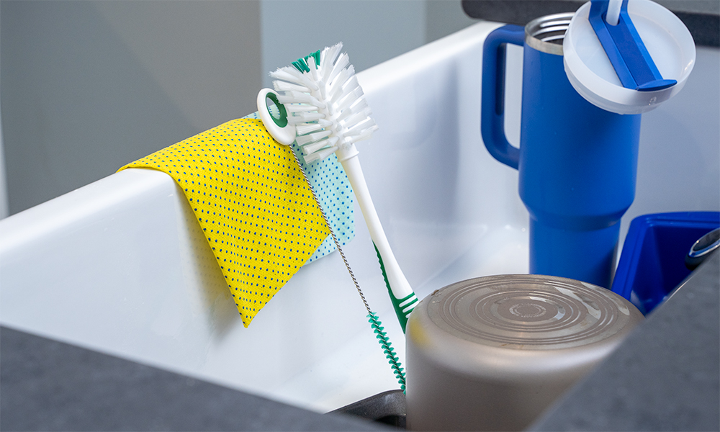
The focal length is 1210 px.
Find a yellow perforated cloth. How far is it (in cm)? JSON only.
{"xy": [246, 207], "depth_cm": 89.9}
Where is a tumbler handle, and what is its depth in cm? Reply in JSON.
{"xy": [497, 93], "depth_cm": 115.1}
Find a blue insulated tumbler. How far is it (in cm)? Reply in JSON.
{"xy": [561, 154], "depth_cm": 104.6}
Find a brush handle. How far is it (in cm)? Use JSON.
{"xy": [381, 244], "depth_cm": 94.3}
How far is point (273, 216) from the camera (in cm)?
92.6
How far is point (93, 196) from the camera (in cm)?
82.5
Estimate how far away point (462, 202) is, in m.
1.215
